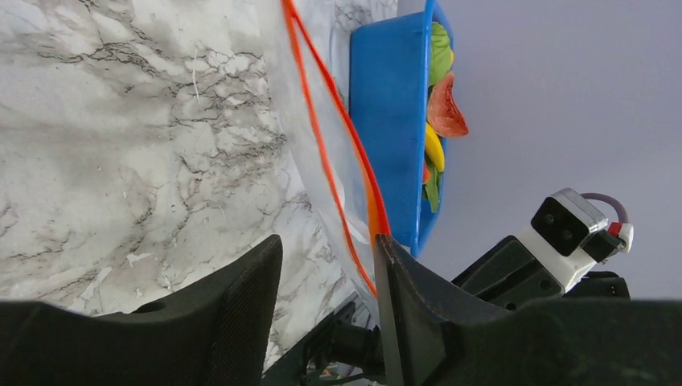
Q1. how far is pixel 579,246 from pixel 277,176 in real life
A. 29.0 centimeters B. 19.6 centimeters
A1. A

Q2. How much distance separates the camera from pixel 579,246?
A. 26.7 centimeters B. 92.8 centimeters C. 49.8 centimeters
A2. A

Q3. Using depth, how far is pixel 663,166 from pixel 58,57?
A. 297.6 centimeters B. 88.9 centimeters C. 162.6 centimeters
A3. B

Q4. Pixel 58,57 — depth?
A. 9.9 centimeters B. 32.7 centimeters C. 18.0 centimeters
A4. C

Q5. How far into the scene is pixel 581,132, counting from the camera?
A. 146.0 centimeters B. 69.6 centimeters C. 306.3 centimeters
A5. B

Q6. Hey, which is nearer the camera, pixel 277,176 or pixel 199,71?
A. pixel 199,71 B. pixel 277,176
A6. A

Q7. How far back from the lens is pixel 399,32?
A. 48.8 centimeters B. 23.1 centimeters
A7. A

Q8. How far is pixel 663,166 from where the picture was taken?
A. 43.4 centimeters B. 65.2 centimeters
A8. B

